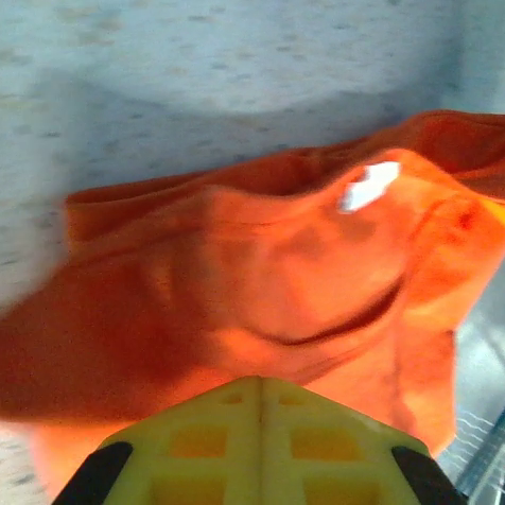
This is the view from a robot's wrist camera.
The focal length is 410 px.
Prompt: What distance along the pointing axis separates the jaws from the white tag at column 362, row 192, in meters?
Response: 0.073

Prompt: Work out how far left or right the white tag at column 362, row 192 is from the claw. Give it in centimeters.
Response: 3.5 right

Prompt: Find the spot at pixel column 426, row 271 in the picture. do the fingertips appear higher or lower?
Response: lower

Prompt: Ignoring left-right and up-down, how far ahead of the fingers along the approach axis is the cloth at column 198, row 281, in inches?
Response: 0.9

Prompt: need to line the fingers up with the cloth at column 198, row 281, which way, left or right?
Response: left

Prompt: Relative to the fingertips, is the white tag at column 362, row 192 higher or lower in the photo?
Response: higher

